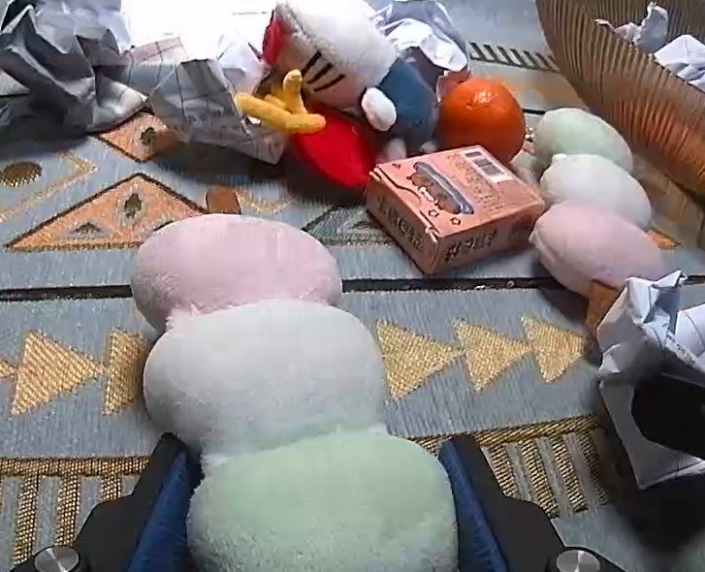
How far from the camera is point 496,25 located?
403 millimetres

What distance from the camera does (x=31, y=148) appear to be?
0.714 ft

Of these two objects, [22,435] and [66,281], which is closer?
[22,435]

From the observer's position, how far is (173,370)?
112mm

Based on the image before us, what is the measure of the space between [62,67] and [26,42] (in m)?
0.018

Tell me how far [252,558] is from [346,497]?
19mm

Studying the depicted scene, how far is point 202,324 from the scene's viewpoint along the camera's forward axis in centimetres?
11.9

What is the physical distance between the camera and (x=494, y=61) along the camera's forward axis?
1.174ft

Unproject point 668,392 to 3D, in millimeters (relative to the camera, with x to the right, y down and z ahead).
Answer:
(79, 26, 133)

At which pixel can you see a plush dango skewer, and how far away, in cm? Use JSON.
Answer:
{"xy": [268, 395], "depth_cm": 10.8}

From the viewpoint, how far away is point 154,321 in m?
0.139

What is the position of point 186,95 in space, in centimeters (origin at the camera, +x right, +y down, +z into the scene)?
(-5.9, -6.9, 20.2)

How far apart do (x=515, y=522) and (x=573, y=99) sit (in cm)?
31.9

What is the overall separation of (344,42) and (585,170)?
0.352ft

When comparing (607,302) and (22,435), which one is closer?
(22,435)

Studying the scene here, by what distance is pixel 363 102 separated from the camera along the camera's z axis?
21.7 centimetres

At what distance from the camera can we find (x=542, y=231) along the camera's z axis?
206 millimetres

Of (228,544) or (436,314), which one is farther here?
(436,314)
